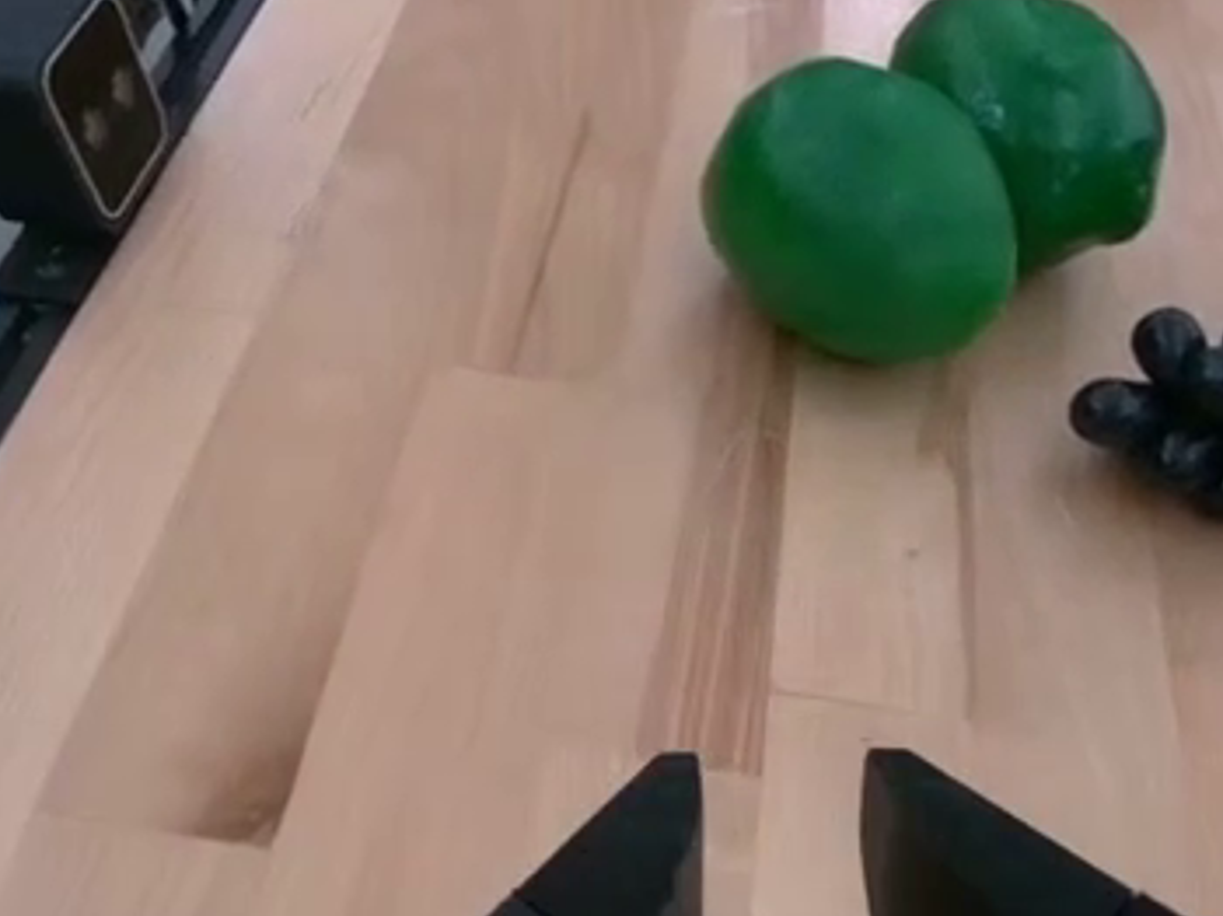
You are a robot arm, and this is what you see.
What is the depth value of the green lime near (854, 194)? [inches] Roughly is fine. ~10 in
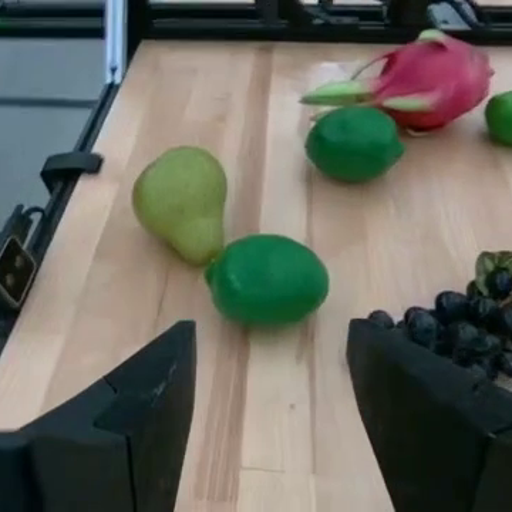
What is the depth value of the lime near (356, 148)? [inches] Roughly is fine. ~16 in
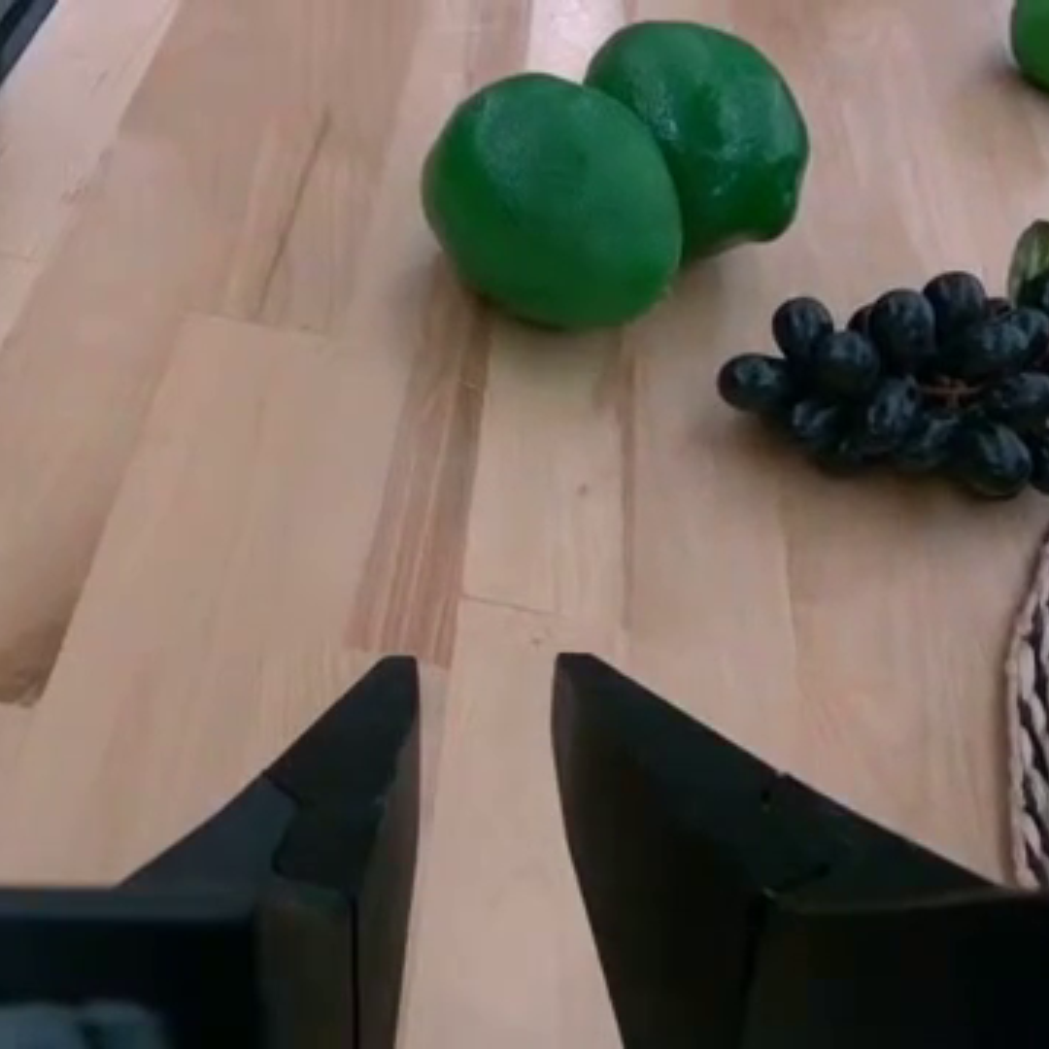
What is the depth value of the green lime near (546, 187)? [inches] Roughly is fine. ~10 in
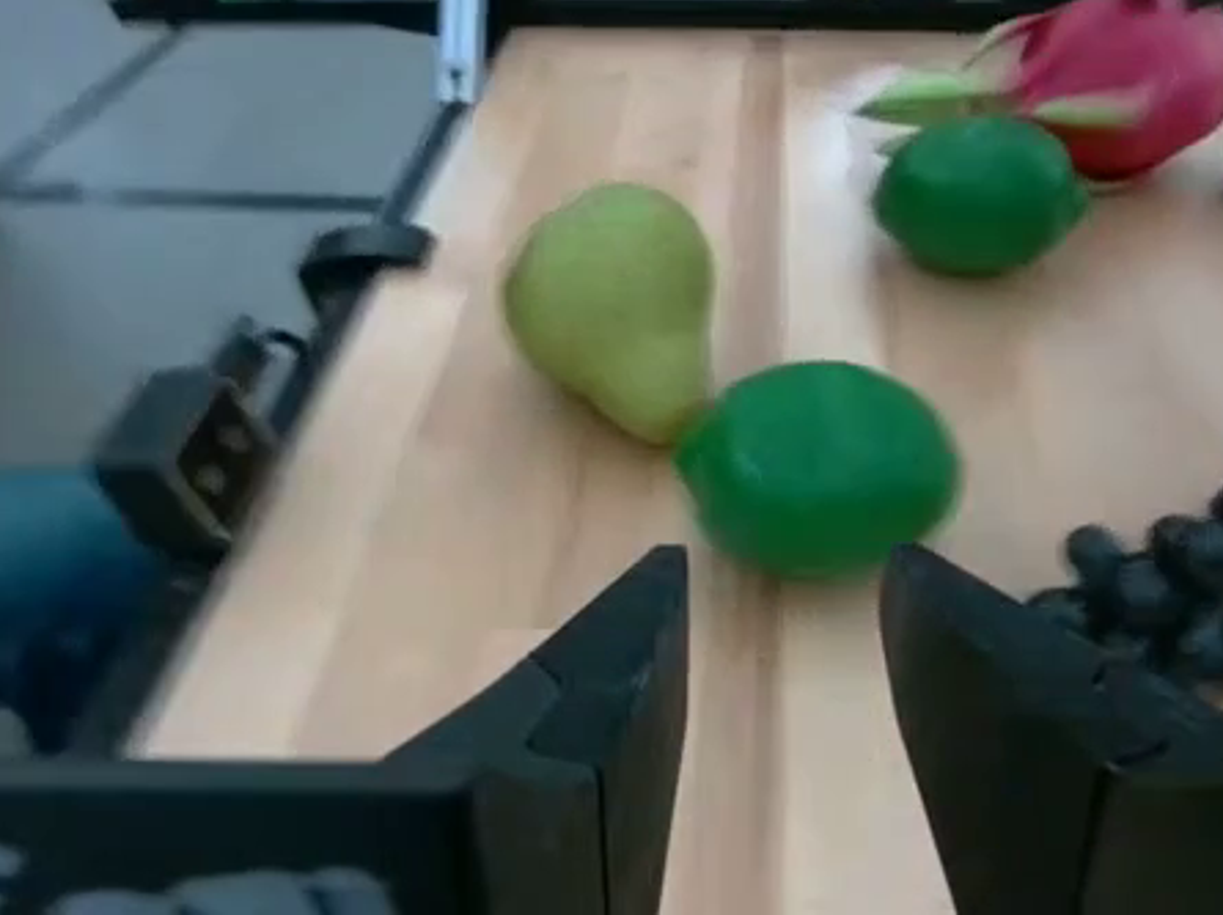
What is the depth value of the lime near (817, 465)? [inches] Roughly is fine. ~10 in
